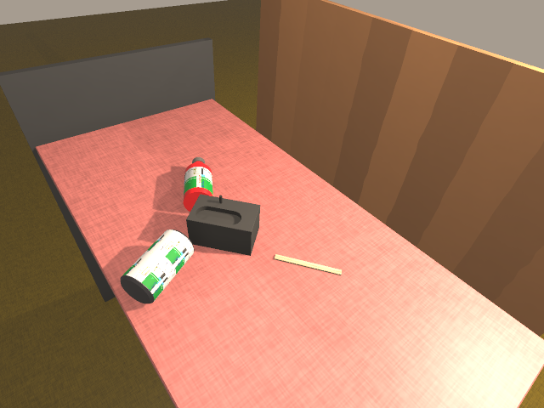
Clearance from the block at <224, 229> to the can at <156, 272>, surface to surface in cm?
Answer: 2.5
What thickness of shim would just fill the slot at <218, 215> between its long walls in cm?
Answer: 3.7
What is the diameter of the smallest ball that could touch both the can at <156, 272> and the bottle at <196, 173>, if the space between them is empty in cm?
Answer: 9.4
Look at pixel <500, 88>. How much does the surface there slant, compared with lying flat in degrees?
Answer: 90
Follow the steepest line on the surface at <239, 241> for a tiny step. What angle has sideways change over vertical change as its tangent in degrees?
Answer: 0
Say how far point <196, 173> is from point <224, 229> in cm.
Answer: 17.8
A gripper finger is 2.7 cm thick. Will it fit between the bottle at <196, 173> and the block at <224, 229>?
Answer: No
